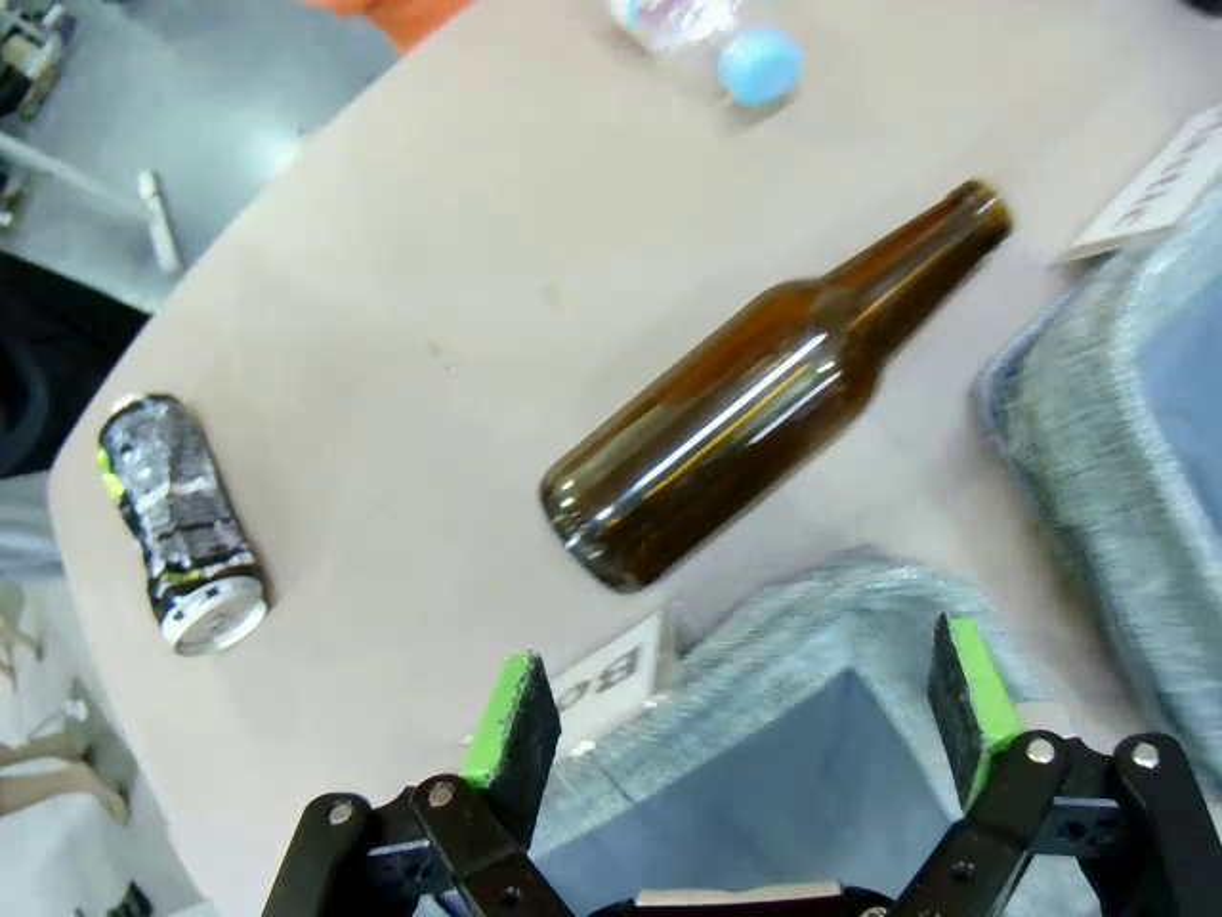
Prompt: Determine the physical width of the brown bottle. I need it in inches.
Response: 2.0 inches, roughly.

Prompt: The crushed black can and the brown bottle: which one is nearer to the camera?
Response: It's the brown bottle.

